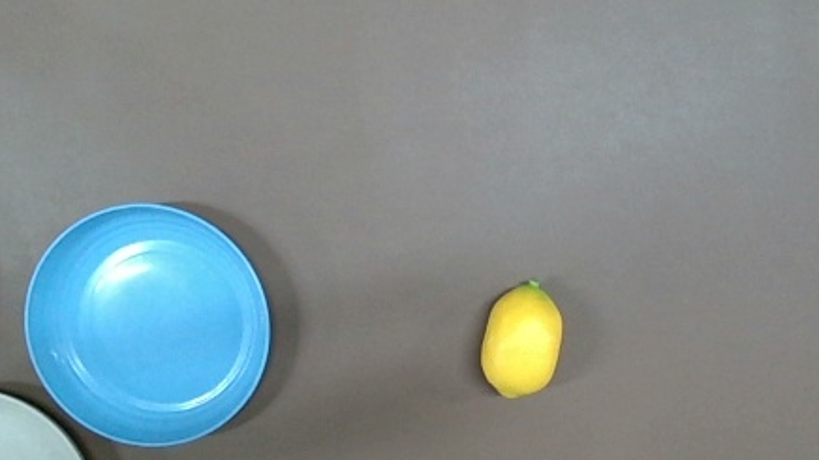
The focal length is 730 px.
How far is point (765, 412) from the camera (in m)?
0.607
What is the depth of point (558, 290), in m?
0.598
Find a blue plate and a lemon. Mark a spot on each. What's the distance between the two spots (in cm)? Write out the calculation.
Blue plate: at (147, 320), depth ≈ 59.4 cm
Lemon: at (523, 338), depth ≈ 53.4 cm
Difference across the image ≈ 30.5 cm
Depth difference = 59.4 − 53.4 = 6.0 cm
Distance = √(difference across the image² + depth difference²) = √(30.5² + 6.0²) = 31.1 cm
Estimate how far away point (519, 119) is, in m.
0.584
